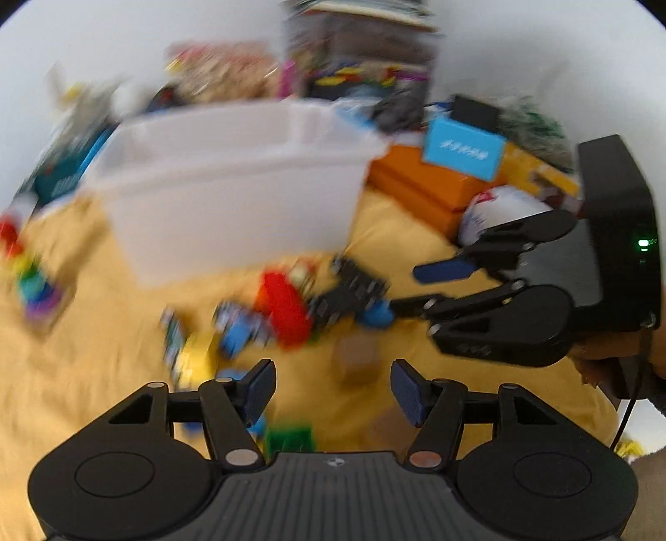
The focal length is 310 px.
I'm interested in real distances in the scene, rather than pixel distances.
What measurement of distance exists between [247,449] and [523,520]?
0.060 m

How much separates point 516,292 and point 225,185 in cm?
21.6

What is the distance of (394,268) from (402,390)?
0.738ft

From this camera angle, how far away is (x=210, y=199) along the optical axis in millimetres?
228

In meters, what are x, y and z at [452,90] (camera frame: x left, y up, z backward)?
(-0.267, 0.458, -0.547)

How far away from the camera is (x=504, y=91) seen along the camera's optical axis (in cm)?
37.6

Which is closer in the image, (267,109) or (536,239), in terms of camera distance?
(536,239)

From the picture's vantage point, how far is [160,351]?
0.732ft

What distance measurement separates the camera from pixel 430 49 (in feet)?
1.643

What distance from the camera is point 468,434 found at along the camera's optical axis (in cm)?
20.1

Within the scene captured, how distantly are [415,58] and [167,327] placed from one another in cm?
68.9

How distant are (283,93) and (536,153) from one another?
45.3 centimetres

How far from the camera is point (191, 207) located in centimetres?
22.7

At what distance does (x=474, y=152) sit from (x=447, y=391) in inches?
13.15

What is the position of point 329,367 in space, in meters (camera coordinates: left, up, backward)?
(0.003, -0.056, -0.239)

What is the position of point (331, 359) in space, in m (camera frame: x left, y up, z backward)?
(0.002, -0.051, -0.244)

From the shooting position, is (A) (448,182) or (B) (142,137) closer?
(B) (142,137)

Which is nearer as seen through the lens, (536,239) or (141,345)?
(536,239)

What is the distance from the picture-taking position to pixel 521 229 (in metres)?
0.175

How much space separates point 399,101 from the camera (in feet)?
1.340

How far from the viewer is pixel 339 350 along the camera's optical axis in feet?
0.727

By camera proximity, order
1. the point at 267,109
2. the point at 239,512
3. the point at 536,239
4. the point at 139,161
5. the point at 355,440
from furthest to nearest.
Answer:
the point at 267,109
the point at 139,161
the point at 355,440
the point at 536,239
the point at 239,512

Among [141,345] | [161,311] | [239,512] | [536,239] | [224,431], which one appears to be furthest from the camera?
[161,311]
